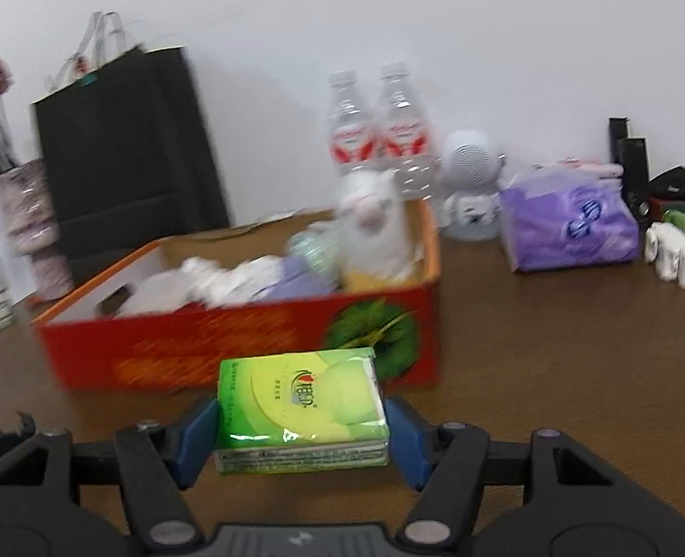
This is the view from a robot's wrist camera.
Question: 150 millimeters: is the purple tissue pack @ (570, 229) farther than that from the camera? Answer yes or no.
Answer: Yes

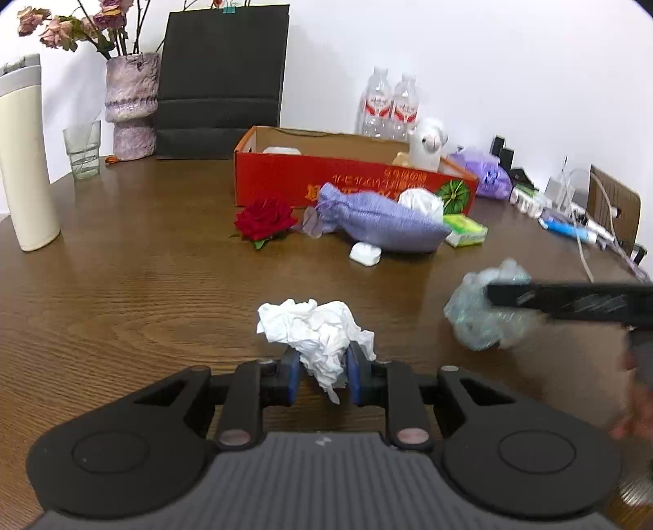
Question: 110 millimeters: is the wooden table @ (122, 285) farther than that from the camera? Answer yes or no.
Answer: Yes

